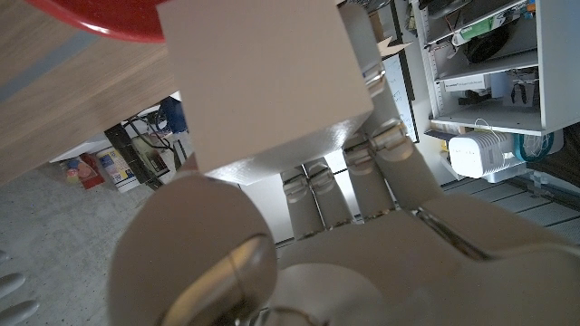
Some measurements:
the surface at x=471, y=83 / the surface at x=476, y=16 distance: 0.4 m.
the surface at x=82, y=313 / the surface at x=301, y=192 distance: 1.2 m.
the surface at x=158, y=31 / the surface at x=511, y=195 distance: 2.7 m.
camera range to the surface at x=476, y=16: 1.5 m.
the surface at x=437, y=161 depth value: 2.2 m.
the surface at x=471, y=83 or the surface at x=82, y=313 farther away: The surface at x=471, y=83.
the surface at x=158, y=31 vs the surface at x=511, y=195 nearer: The surface at x=158, y=31.
